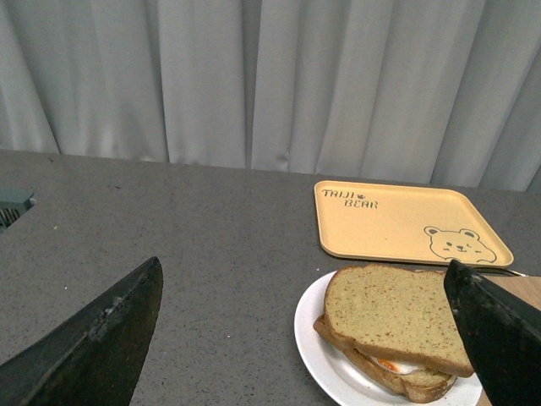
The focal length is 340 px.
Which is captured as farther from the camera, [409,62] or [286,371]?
[409,62]

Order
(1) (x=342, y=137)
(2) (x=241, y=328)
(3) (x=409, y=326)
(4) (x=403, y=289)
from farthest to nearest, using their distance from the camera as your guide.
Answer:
(1) (x=342, y=137), (2) (x=241, y=328), (4) (x=403, y=289), (3) (x=409, y=326)

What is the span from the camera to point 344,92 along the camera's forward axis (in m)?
0.64

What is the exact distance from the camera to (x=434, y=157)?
71.9 centimetres

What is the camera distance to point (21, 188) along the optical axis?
64.2 centimetres

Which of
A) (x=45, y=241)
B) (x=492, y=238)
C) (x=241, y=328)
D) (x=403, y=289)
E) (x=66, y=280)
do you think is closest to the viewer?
(x=403, y=289)

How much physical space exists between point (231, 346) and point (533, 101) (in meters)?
0.72

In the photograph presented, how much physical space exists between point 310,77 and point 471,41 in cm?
28.8

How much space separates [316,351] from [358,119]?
474mm

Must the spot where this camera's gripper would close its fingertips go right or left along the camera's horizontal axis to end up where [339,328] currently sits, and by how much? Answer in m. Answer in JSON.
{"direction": "right", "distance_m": 0.060}

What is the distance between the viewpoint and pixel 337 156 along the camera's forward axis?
28.49 inches

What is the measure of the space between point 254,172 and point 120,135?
0.30 metres

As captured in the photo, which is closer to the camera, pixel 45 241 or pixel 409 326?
pixel 409 326

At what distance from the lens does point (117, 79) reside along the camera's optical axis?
65.0cm

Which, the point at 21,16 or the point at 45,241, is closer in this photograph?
the point at 45,241

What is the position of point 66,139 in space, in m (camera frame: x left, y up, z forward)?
(0.464, 0.155, 0.763)

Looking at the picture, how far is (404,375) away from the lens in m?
0.33

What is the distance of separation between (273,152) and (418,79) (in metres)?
0.31

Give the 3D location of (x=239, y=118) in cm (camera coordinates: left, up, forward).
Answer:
(6.2, 18.3, 69.2)

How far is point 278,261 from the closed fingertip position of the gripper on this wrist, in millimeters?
411

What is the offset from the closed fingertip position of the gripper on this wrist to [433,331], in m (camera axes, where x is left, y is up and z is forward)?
(-0.151, -0.104, 0.230)

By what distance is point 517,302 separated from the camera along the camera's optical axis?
7.8 centimetres

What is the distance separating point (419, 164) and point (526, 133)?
0.21 m

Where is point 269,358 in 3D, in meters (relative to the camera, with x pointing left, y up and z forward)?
(0.001, -0.166, 0.372)

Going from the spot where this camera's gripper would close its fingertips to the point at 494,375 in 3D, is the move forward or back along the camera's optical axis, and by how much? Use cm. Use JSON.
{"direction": "back", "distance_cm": 2.2}

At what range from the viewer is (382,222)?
61.0 cm

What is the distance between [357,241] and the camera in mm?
557
